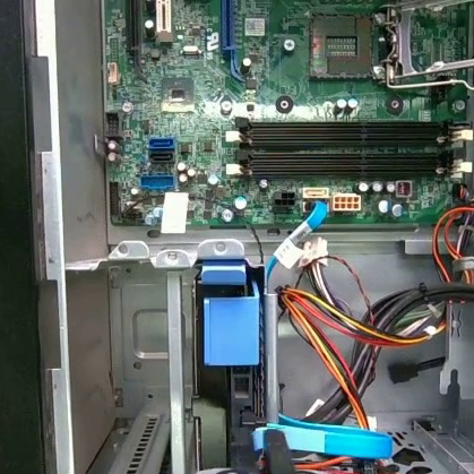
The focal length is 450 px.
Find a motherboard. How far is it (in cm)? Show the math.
Position in the image: (251, 106)
Edges: (105, 113), (465, 113)
Size in the image = 465 - 105 = 360 px
Physical size ≈ 24.4 cm
Depth = focal length * physical size / size in the image = 450 * 24.4 / 360 = 30.5 cm
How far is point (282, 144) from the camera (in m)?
0.300
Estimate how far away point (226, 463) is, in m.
0.179
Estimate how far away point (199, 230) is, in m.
0.310
